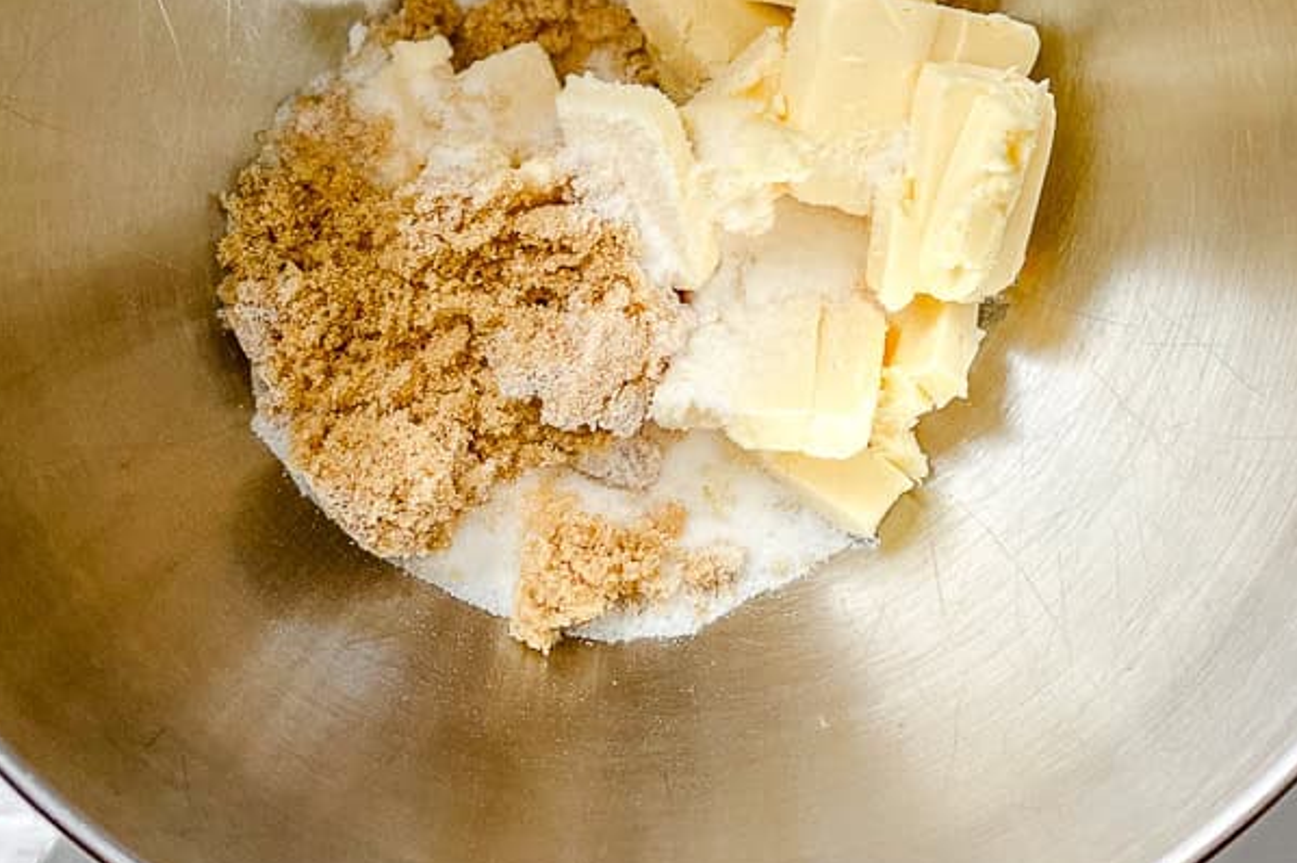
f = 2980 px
Measured across, the brown sugar seen at (x=428, y=321) comes to 0.067 m.
The estimated depth of the ingredient pile in bowl from the camera is 0.445 m.
As the crow flies, the brown sugar seen at (x=428, y=321) to the ingredient pile in bowl seen at (x=643, y=241) is 0.034 m.
